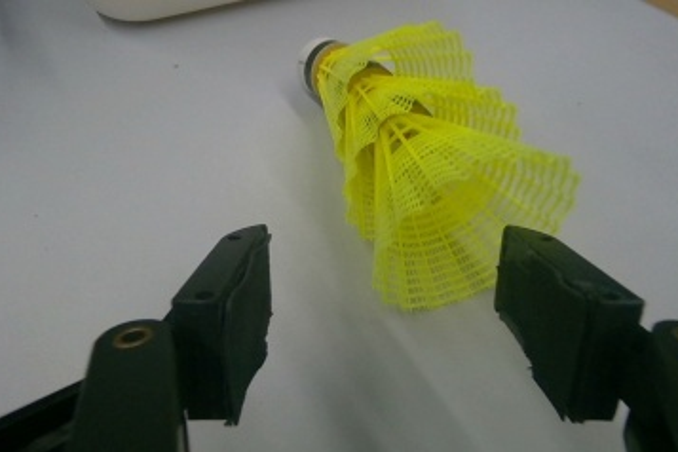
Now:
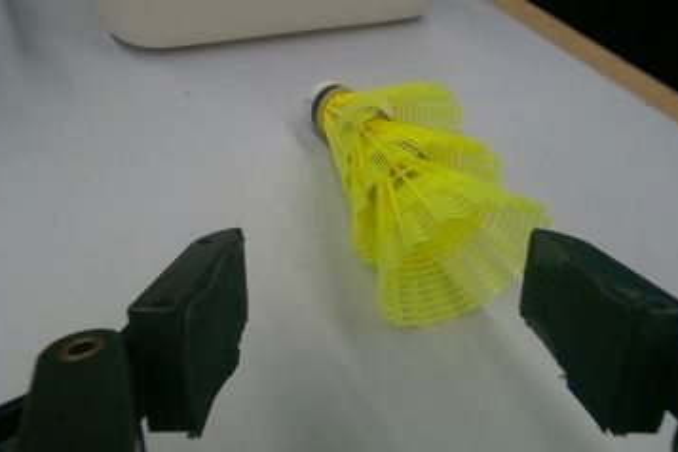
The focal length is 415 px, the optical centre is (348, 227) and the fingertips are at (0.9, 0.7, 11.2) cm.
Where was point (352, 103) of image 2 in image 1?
[345, 58]
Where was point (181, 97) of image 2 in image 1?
[169, 72]
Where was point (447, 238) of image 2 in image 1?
[460, 205]
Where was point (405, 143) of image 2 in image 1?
[399, 97]
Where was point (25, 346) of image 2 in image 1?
[24, 342]
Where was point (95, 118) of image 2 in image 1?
[80, 102]
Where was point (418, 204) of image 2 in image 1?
[414, 167]
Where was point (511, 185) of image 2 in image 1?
[534, 139]
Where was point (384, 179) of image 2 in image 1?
[378, 141]
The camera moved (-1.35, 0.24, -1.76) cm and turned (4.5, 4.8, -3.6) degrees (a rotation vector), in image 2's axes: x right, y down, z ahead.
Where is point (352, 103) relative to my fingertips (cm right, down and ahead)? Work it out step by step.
In image 1: (345, 58)
Lens distortion: small
With the camera's turn undone = (345, 58) rotated by (-4.5, -4.8, 3.6) degrees = (320, 94)
Parallax in x = 320 - 352 = -32 px
Pixels from centre = 320 - 348 = -28 px
Depth = (focal length × move right - pixels from centre × move ahead) / parallax = (415 × (-1.35) - (-28) × (-1.76)) / (-32) = (-560.25 - 49.28) / (-32) = -609.53 / (-32) = 19.0 cm
Right of the camera = (x - centre x) × depth / focal length = (352 - 348) × 19.0 / 415 = 0.2 cm
Down from the camera = (y - centre y) × depth / focal length = (103 - 227) × 19.0 / 415 = -5.7 cm
Offset = (right, down, depth) - fingertips = (0.2, -5.7, 19.0) - (0.9, 0.7, 11.2) = (-0.7, -6.4, 7.8) cm
If I closed now, would that point be between the fingertips? no
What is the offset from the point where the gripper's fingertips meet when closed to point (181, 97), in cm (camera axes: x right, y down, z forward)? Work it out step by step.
In image 1: (169, 72)
Lens distortion: small
With the camera's turn undone = (169, 72) rotated by (-4.5, -4.8, 3.6) degrees = (141, 91)
Parallax in x = 141 - 181 = -40 px
Pixels from centre = 141 - 348 = -207 px
Depth = (focal length × move right - pixels from centre × move ahead) / parallax = (415 × (-1.35) - (-207) × (-1.76)) / (-40) = (-560.25 - 364.32) / (-40) = -924.57 / (-40) = 23.1 cm
Right of the camera = (x - centre x) × depth / focal length = (181 - 348) × 23.1 / 415 = -9.3 cm
Down from the camera = (y - centre y) × depth / focal length = (97 - 227) × 23.1 / 415 = -7.2 cm
Offset = (right, down, depth) - fingertips = (-9.3, -7.2, 23.1) - (0.9, 0.7, 11.2) = (-10.2, -7.9, 11.9) cm
If I closed now, would that point be between the fingertips? no
